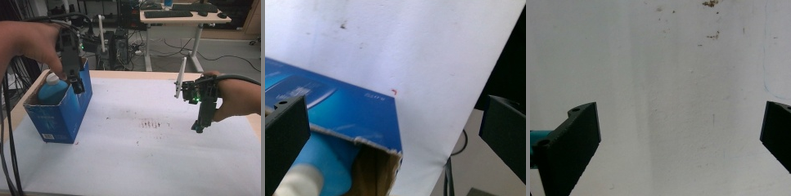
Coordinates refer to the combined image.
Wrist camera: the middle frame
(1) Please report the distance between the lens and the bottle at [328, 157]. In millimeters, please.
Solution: Approx. 156 mm.
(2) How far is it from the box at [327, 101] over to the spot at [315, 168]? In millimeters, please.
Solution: Approx. 84 mm.
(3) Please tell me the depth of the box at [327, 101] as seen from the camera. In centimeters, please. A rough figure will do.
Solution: Approx. 21 cm.
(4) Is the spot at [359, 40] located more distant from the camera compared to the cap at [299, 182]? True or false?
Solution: True.
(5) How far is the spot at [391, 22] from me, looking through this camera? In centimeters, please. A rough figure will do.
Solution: Approx. 28 cm.
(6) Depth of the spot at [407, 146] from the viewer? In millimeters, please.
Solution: Approx. 352 mm.
